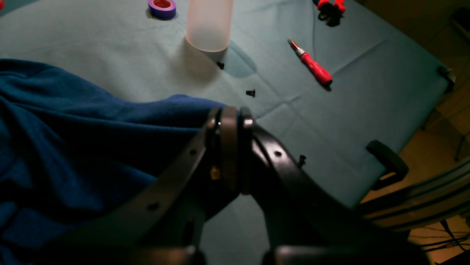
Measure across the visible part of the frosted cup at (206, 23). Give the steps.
Actual span ≈ 7.4 cm
Endpoints: (187, 22), (230, 26)
Apparent span = √((230 − 187)² + (26 − 22)²) = 43 px
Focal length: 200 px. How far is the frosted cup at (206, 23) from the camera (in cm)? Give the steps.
Depth = focal length × actual span ÷ apparent span = 200 × 7.4 ÷ 43 = 34.4 cm
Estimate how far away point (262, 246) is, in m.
0.200
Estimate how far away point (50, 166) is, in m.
0.171
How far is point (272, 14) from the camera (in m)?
0.500
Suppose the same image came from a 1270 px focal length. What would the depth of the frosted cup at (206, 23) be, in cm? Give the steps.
Depth = focal length × actual span ÷ apparent span = 1270 × 7.4 ÷ 43 = 218.6 cm
